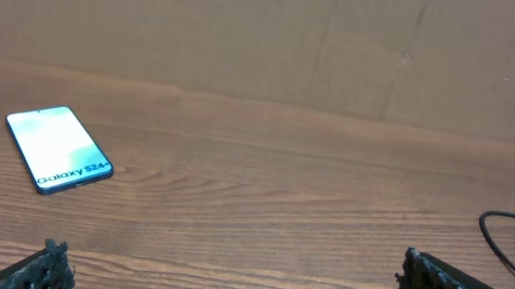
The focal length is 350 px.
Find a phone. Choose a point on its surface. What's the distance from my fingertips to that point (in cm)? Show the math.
Where the fingertips would meet: pixel (236, 267), depth ≈ 9.5 cm
Phone: pixel (64, 158), depth ≈ 37.5 cm
Ahead = object depth - fingertip depth = 37.5 - 9.5 = 28.0 cm
Right of the fingertips ≈ -18.7 cm
Down from the fingertips ≈ -1.7 cm
Distance = sqrt(ahead^2 + right^2 + down^2) = sqrt(28.0^2 + (-18.7)^2 + (-1.7)^2) = 33.7 cm
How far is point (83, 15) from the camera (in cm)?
56.8
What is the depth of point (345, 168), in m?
0.479
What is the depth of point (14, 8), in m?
0.562
